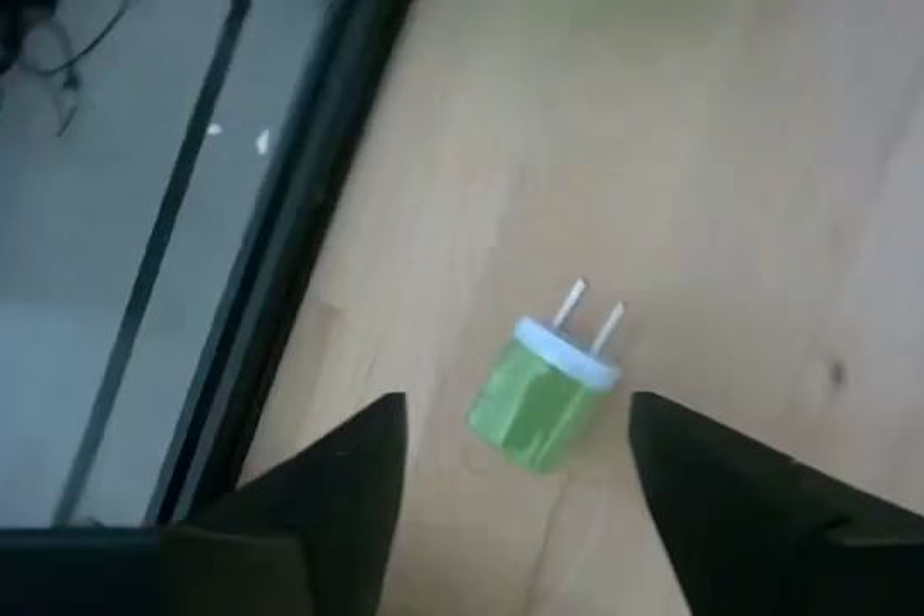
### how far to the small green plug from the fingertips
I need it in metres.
Around 0.030 m.

